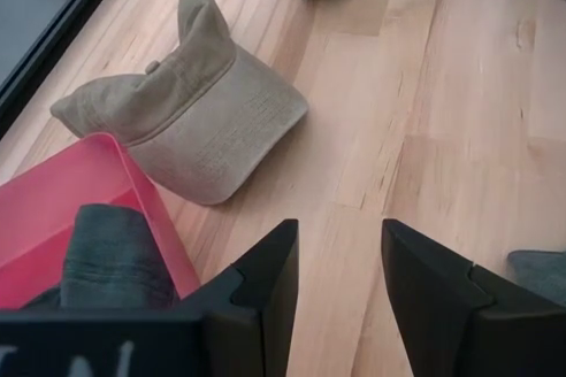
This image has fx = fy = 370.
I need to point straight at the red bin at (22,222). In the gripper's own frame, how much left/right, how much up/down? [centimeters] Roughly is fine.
Go 24 centimeters to the left and 8 centimeters down.

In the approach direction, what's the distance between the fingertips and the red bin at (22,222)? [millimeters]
Estimated 168 millimeters.

